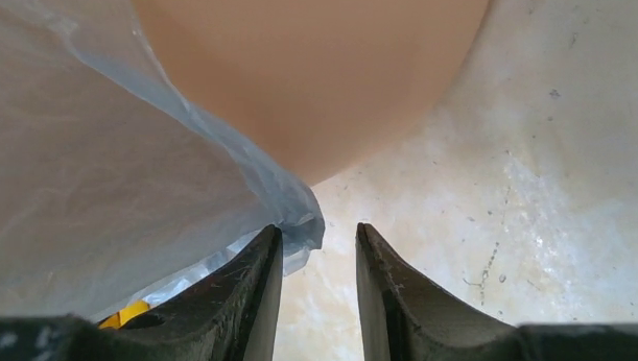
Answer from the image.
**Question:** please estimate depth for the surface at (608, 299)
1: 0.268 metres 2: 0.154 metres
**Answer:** 2

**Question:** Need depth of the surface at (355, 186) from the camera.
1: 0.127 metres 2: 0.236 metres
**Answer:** 2

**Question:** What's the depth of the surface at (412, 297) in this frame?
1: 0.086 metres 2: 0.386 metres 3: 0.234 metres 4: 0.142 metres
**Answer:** 1

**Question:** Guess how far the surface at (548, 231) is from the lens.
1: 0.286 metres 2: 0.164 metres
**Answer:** 2

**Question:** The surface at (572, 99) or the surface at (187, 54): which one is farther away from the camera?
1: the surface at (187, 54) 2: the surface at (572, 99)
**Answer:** 2

